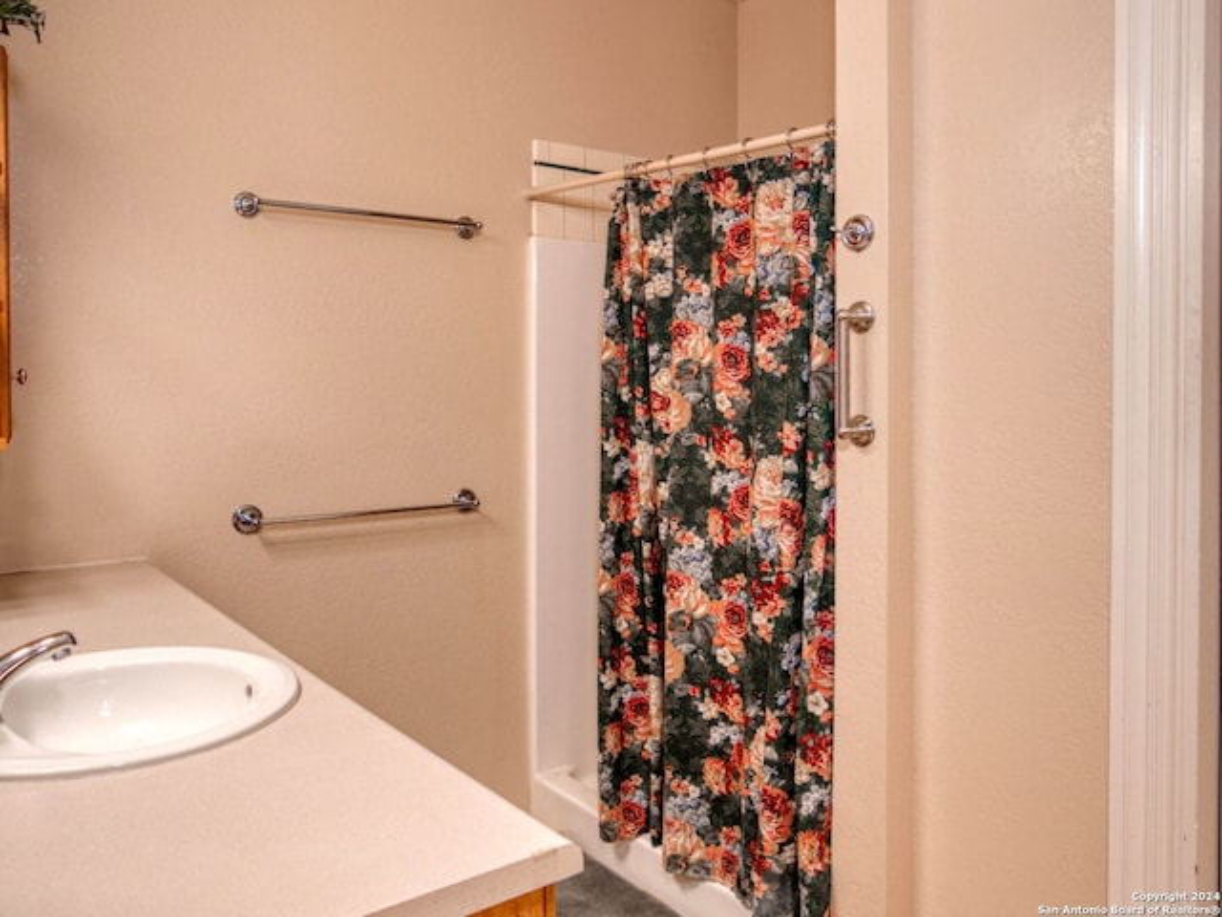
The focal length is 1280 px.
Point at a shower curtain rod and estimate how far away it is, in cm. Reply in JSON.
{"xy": [690, 159], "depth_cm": 337.2}
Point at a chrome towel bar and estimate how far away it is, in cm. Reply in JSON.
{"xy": [260, 203], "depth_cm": 326.5}
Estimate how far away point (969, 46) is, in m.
2.66
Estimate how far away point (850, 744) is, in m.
2.80
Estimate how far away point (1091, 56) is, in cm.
249.6
